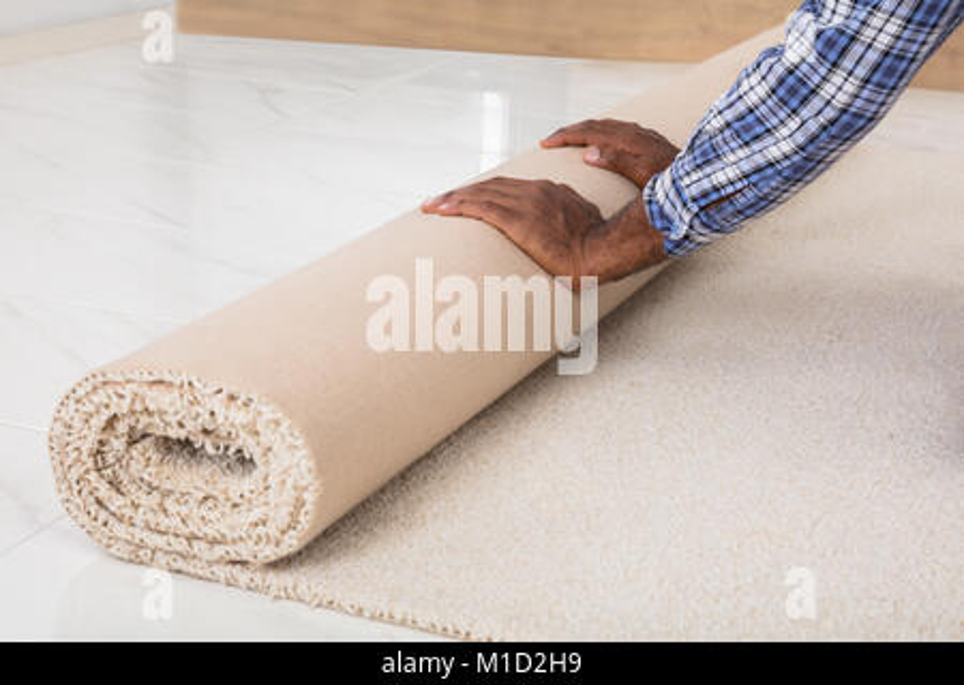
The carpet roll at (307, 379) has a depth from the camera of 5.3 feet.
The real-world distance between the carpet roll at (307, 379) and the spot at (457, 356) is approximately 0.7 feet.
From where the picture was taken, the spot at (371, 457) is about 5.4 feet away.
